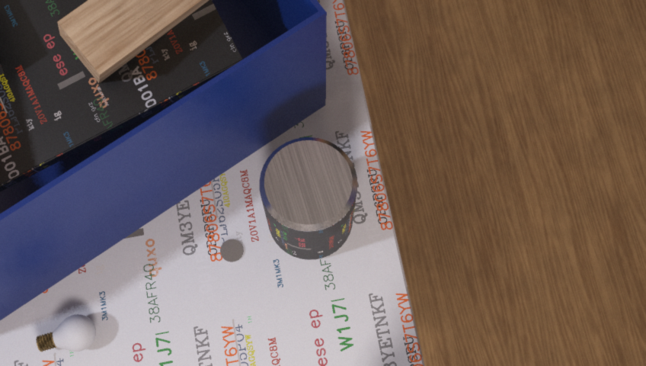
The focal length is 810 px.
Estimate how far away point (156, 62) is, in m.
0.63
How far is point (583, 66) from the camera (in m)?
1.59
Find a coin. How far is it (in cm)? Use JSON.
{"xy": [231, 250], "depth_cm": 69.9}
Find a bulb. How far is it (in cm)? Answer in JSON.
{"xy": [69, 335], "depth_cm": 65.0}
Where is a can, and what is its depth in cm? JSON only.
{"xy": [308, 197], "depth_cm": 60.1}
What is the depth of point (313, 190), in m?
0.60
